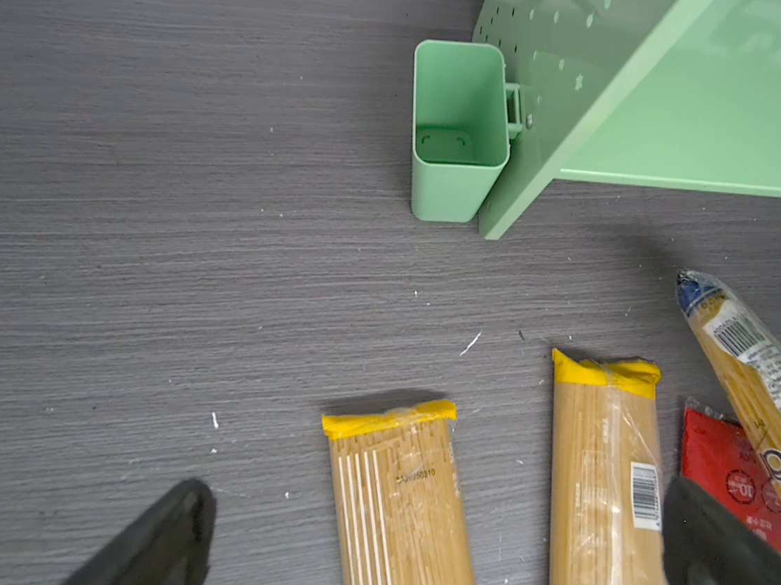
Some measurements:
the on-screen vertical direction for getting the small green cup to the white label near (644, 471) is down
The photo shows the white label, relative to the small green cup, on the right.
